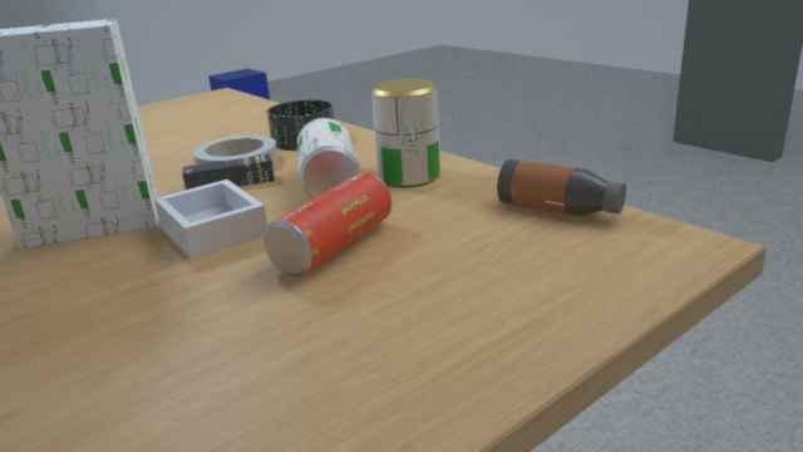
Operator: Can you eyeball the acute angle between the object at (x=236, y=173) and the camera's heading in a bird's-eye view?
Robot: 75 deg
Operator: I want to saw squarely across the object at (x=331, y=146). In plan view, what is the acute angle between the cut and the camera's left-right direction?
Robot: 8 deg
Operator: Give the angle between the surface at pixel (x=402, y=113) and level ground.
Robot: 90 deg
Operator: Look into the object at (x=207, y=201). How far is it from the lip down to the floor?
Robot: 2.5 cm
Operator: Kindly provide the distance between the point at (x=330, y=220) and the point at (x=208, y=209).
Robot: 19.7 cm
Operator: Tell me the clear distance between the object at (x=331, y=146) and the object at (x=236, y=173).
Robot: 3.2 cm
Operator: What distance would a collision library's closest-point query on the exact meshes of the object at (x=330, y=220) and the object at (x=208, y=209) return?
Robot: 5.0 cm
